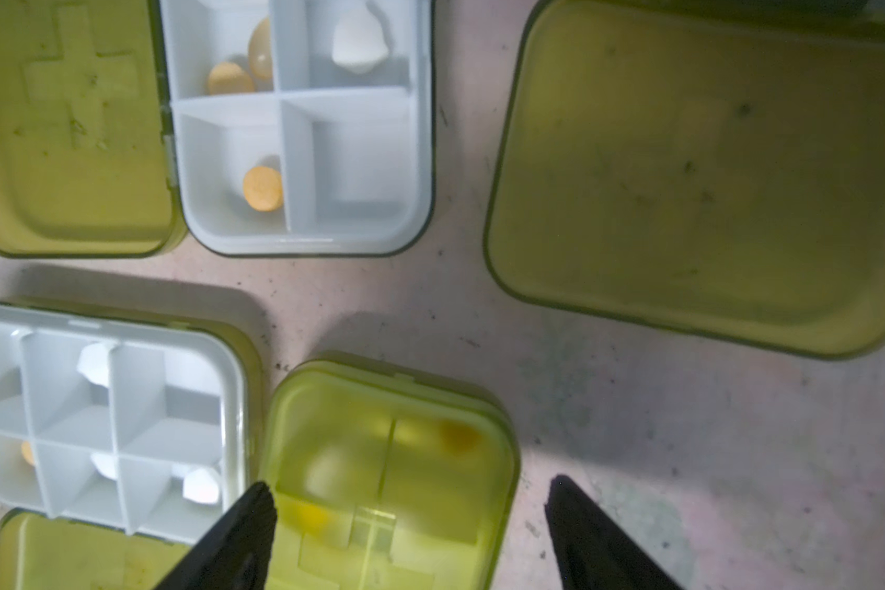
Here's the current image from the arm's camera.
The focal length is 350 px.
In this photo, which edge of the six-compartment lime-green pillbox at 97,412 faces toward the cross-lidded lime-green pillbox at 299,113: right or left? right
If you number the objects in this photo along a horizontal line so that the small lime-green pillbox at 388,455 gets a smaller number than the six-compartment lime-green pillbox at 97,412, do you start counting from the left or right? right
